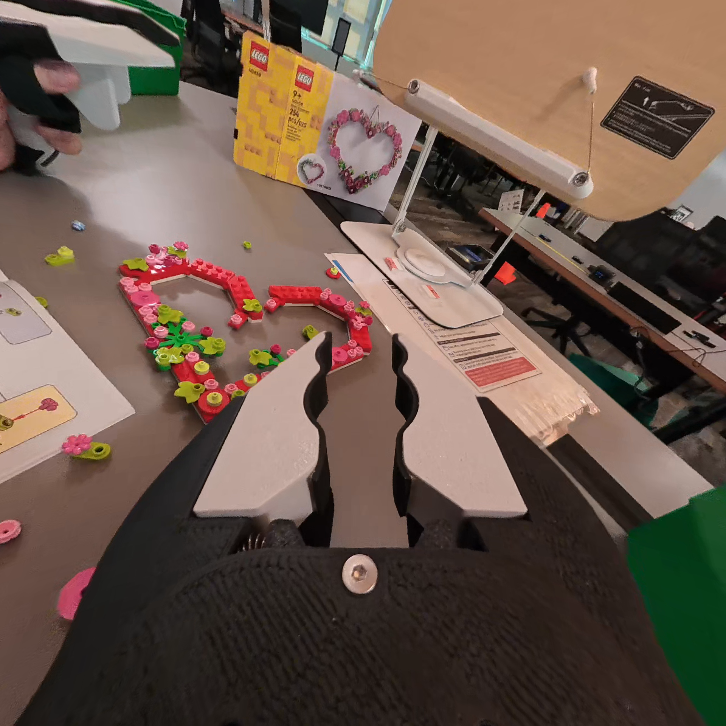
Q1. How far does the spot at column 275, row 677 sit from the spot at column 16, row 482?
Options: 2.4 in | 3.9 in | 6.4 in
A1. 6.4 in

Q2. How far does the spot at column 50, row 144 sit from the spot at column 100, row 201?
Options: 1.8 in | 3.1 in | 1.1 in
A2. 1.8 in

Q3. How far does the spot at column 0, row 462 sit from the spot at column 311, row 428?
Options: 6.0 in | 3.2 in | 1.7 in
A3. 6.0 in

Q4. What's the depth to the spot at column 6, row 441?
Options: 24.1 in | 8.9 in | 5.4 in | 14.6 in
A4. 5.4 in

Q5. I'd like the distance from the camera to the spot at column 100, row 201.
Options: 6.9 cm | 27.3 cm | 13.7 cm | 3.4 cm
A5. 27.3 cm

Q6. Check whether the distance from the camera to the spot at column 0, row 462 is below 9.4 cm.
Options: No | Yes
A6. No

